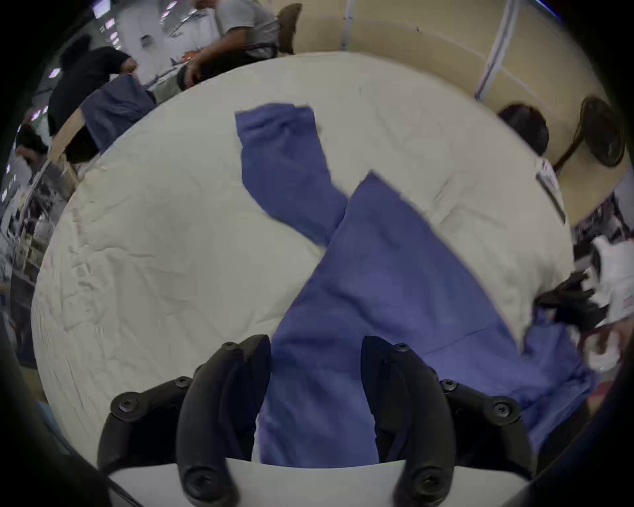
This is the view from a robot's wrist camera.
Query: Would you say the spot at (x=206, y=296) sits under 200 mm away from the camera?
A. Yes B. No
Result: A
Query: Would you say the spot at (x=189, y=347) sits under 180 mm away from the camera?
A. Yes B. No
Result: A
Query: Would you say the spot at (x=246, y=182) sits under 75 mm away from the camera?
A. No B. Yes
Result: A
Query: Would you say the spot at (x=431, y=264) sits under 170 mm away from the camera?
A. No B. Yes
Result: B
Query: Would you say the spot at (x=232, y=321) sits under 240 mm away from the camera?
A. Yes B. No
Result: A
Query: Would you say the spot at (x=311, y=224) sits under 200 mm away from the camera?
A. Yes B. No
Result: A
